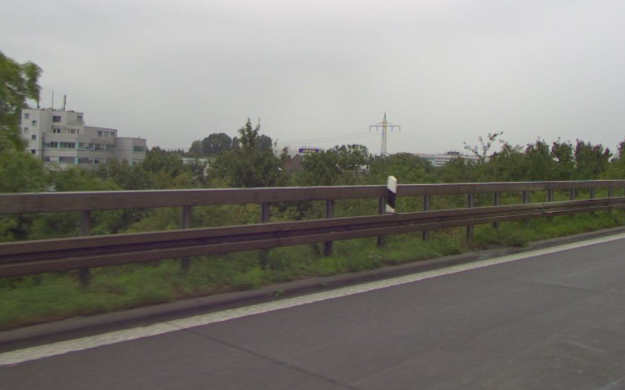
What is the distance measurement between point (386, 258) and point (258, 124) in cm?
1063

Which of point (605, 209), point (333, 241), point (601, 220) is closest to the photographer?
point (333, 241)

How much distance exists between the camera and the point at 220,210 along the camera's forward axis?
11.9 meters

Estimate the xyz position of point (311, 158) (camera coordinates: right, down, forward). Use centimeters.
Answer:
(-19, -251, 4324)

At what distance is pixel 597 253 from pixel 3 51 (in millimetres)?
10486

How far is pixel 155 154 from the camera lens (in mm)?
42236

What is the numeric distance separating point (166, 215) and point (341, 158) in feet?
107

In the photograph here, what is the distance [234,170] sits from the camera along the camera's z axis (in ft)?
60.0

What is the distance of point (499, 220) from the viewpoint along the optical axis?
13.2 m

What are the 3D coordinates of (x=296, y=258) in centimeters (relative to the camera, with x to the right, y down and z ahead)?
(-23, 81, 823)

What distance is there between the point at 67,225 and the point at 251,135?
352 inches

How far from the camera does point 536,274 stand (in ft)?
29.3

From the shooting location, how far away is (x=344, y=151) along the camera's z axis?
45.7 metres

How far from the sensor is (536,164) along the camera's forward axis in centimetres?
3750

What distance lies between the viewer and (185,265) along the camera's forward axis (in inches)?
438

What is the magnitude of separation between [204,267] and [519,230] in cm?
601

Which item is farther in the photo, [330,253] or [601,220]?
[601,220]

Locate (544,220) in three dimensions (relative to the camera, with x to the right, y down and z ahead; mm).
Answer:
(5086, 522, 14576)

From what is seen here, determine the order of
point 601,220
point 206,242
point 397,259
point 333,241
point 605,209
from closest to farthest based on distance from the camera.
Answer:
point 206,242
point 397,259
point 333,241
point 601,220
point 605,209

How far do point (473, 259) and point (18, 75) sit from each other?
8037 mm

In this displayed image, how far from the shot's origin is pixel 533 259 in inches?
409

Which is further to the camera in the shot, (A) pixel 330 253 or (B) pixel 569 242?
(B) pixel 569 242

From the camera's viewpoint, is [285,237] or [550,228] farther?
[550,228]
